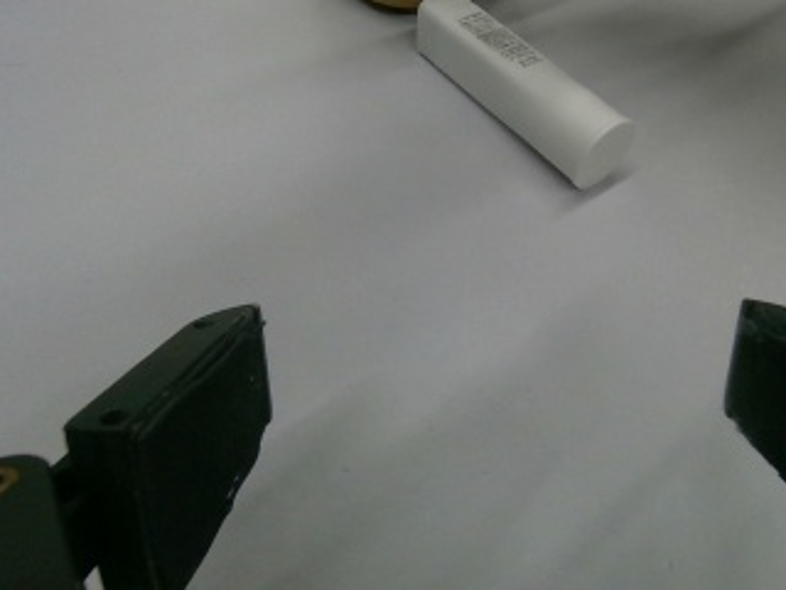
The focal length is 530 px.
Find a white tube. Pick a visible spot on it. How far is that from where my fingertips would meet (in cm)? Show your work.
Where the fingertips would meet: at (491, 325), depth ≈ 11.2 cm
White tube: at (556, 114), depth ≈ 16.0 cm
Ahead = object depth - fingertip depth = 16.0 - 11.2 = 4.8 cm
Right of the fingertips ≈ 2.4 cm
Down from the fingertips ≈ -6.1 cm
Straight-line distance = √(ahead² + right² + down²) = √(4.8² + 2.4² + (-6.1)²) = 8.1 cm
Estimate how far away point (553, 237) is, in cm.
15.8
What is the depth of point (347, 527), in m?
0.11
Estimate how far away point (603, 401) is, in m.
0.13
